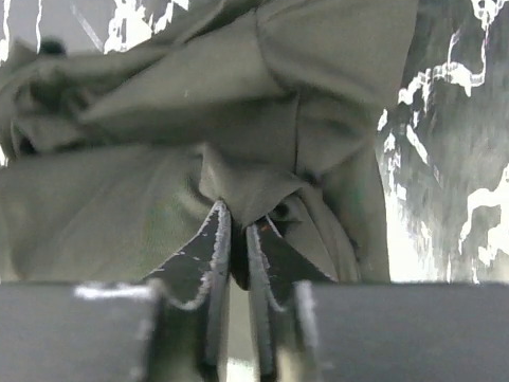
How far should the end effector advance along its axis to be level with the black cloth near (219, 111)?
6.7 centimetres
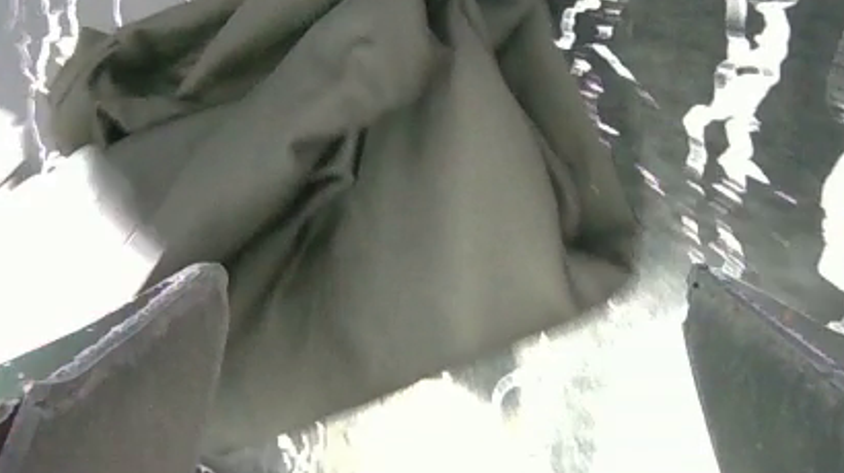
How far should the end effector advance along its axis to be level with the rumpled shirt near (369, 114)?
9.5 centimetres
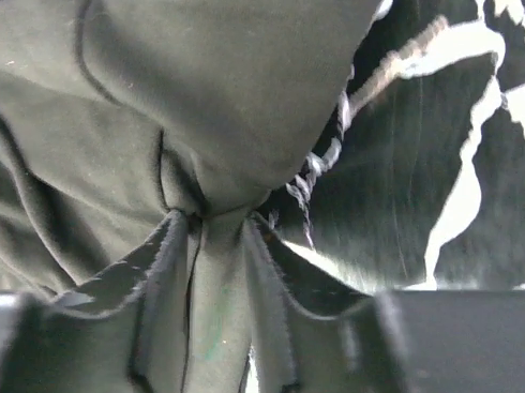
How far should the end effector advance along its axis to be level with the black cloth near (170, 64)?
3.3 centimetres
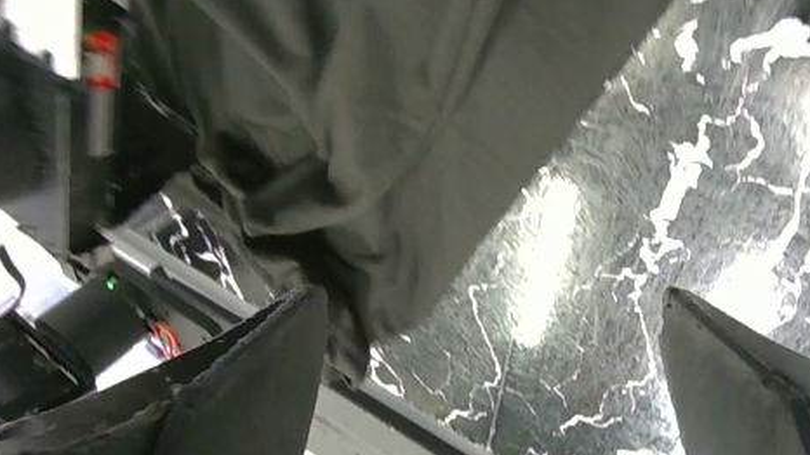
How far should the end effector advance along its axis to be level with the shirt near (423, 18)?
10.5 centimetres
